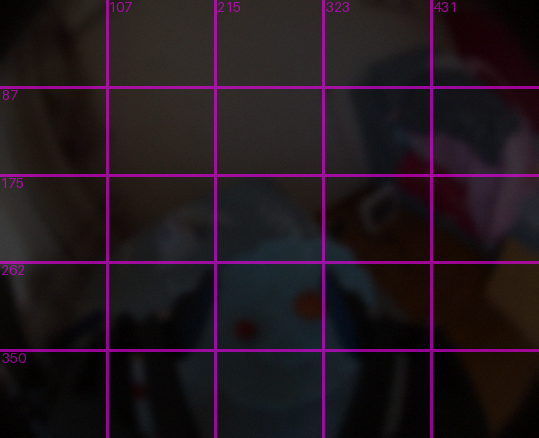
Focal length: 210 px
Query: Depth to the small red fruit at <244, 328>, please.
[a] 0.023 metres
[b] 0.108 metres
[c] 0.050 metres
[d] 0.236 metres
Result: d
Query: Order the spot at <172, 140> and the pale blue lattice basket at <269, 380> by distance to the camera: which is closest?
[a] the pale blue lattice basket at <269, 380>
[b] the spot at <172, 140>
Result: a
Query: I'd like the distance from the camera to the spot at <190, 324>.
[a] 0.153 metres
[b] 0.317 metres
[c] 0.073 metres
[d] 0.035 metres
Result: c
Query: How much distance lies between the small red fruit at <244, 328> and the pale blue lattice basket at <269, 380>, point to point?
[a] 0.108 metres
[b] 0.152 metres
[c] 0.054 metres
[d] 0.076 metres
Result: d
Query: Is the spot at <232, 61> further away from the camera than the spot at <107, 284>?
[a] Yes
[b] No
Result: a
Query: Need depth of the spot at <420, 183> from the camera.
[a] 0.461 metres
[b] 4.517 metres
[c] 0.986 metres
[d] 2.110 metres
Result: c
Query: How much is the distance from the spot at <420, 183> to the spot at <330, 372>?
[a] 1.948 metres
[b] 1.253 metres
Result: b
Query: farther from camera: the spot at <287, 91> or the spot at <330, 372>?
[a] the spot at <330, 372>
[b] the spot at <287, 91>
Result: b
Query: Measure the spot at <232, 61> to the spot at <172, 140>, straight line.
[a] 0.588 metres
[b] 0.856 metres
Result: a
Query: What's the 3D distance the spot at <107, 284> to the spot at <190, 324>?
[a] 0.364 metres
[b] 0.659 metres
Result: b
